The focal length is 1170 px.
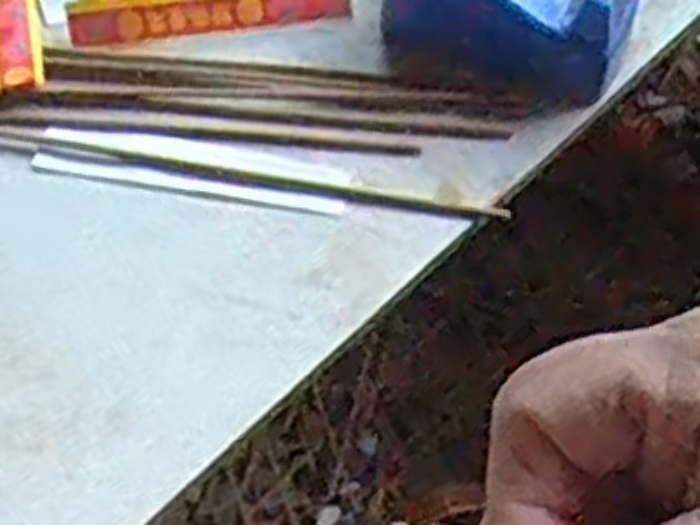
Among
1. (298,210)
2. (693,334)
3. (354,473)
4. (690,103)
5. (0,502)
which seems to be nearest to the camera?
(693,334)

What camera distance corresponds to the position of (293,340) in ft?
1.405

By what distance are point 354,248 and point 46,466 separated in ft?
0.439

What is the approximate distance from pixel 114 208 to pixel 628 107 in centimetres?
62.5

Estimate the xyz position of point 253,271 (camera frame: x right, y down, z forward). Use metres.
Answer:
(-0.036, 0.003, 0.441)

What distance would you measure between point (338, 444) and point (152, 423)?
18.22 inches

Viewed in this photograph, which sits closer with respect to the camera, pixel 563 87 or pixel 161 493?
pixel 161 493

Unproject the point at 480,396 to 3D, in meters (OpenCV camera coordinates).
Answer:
(0.099, 0.101, 0.880)

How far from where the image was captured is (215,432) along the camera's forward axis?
0.413 meters

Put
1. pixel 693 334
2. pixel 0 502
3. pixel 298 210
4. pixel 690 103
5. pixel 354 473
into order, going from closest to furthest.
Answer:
pixel 693 334
pixel 0 502
pixel 298 210
pixel 354 473
pixel 690 103

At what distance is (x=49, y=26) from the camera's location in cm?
49.5

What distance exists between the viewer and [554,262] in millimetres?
884

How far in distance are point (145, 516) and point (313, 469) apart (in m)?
0.464

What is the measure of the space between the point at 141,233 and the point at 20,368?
0.219ft

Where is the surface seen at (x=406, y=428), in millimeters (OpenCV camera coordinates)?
(43, 124, 875)

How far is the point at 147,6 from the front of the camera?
19.65 inches

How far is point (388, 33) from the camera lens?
493 millimetres

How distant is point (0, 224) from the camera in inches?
17.85

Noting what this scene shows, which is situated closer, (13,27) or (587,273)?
(13,27)

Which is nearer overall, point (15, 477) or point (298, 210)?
point (15, 477)

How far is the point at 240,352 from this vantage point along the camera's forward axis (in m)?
0.426

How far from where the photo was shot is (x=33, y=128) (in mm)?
472

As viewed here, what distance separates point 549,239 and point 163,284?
1.632 ft
